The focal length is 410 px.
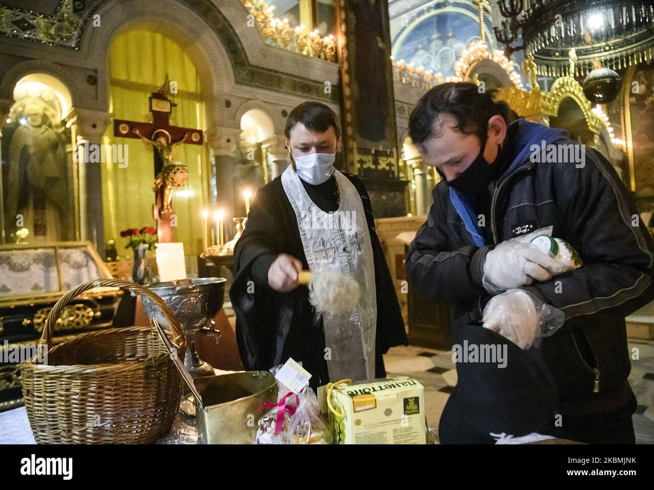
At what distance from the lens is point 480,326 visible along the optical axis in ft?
2.48

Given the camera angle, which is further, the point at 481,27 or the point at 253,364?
the point at 481,27

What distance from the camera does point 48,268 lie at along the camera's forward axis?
2255 millimetres

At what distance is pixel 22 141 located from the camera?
6.13 m

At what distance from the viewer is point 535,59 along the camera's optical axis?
27.8ft

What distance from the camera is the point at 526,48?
14.3 feet

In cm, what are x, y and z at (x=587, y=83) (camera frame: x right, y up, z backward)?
(346, 215, -547)

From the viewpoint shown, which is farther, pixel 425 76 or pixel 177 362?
pixel 425 76

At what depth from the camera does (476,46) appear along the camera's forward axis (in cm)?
1015

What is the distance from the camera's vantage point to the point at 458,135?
987 mm

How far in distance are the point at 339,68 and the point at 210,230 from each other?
3.50 m

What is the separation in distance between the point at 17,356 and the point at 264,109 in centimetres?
488

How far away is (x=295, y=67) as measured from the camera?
6552 millimetres

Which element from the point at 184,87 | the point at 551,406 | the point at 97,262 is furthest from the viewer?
the point at 184,87

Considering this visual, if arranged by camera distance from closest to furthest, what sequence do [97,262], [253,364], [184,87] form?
[253,364] < [97,262] < [184,87]

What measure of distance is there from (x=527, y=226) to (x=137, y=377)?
93 cm

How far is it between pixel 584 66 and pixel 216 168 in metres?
6.23

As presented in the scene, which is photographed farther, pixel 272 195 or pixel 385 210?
pixel 385 210

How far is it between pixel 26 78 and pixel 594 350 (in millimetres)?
5670

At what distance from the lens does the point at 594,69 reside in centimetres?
546

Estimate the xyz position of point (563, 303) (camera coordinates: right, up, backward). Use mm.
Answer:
(473, -116, -822)

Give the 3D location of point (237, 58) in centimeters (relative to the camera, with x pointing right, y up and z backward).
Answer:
(-128, 268, -593)

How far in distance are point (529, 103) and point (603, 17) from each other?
4236 mm
